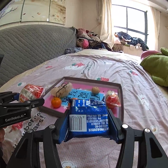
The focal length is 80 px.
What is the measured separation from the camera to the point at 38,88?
16.3cm

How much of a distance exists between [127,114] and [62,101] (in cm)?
24.3

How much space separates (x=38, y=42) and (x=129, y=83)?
40.95 inches

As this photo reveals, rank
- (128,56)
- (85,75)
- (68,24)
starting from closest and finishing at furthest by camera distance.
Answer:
(85,75)
(128,56)
(68,24)

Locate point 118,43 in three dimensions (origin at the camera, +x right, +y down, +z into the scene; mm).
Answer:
(1098, -1357, 2156)

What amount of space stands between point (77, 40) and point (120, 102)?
186.2 cm

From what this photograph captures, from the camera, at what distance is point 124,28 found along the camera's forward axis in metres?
2.32

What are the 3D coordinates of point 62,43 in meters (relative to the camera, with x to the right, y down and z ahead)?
(-0.379, -0.721, 1.224)

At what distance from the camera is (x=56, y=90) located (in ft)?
0.90

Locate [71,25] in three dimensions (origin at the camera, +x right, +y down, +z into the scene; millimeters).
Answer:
(-368, -1584, 1689)

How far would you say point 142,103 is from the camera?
25.3 cm

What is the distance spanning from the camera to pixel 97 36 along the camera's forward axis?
215.6cm

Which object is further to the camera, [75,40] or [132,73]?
[75,40]

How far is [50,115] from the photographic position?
0.768 ft

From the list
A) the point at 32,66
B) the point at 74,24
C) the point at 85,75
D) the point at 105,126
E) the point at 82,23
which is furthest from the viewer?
the point at 82,23

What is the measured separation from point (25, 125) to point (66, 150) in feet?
0.54

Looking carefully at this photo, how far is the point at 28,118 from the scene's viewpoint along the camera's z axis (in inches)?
3.79

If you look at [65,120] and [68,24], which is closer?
[65,120]

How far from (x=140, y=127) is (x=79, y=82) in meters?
0.34

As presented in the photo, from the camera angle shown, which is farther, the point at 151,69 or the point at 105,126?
the point at 151,69

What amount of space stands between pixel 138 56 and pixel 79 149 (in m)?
2.98

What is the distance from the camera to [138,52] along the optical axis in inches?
82.95

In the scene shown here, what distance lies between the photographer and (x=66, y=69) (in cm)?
57.6
